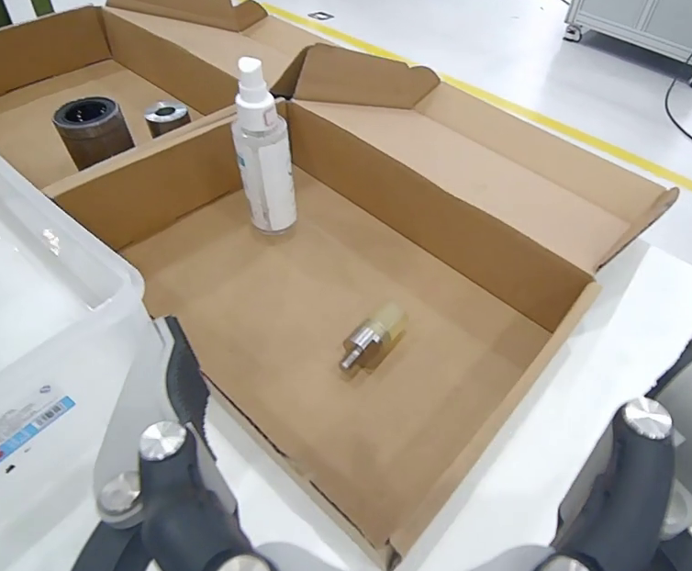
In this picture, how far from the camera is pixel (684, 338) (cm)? 33.3 cm
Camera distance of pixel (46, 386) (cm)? 24.0 cm
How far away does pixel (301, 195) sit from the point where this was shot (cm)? 44.6 cm
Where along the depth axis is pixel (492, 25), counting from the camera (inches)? 104.3 in
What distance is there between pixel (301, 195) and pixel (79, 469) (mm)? 280 mm
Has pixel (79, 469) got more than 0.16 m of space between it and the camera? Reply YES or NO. YES
